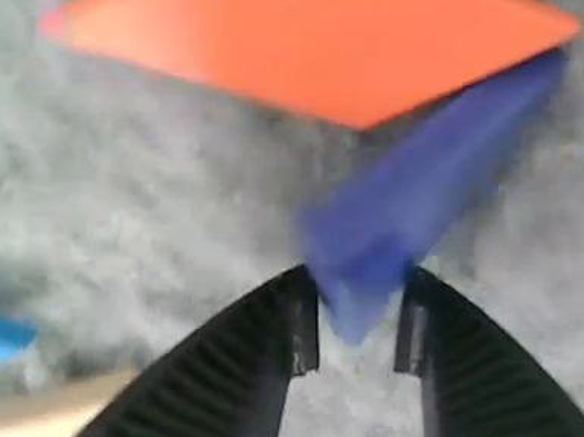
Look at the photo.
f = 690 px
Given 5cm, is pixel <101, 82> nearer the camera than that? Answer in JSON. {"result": false}
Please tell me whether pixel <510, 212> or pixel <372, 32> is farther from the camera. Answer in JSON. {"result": "pixel <510, 212>"}
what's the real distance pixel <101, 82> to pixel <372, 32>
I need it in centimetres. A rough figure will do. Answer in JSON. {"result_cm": 4}
